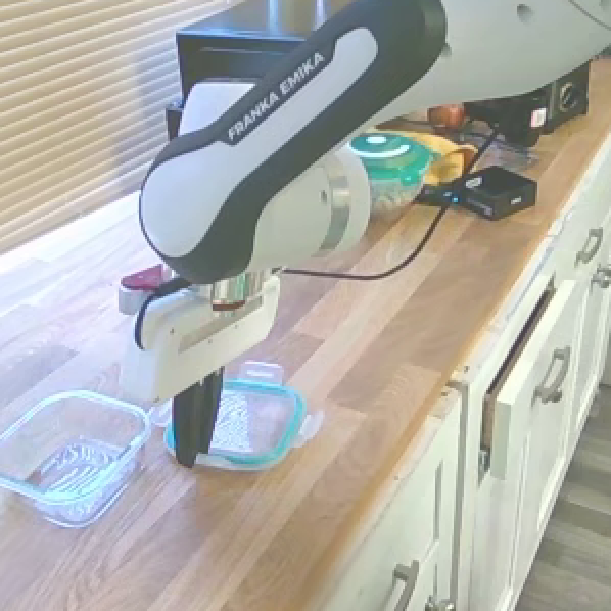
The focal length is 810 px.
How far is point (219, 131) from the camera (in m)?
0.504
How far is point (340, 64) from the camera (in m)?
0.451
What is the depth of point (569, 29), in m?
0.425
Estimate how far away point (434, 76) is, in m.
0.439
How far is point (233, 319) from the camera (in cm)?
72.0
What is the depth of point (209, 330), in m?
0.689
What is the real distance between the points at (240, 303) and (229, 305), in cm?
1.2
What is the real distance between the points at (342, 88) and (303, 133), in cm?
3.5
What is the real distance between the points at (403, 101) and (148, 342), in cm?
29.1
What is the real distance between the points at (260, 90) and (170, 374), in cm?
26.5
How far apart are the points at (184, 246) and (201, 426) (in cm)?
26.6
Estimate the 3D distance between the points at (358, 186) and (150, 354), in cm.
20.5
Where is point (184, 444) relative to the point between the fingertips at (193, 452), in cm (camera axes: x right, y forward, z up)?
-0.6, -0.9, 1.0
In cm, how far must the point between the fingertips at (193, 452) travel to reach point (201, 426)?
3.8
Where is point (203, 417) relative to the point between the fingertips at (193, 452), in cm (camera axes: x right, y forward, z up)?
1.2, -2.2, 3.7
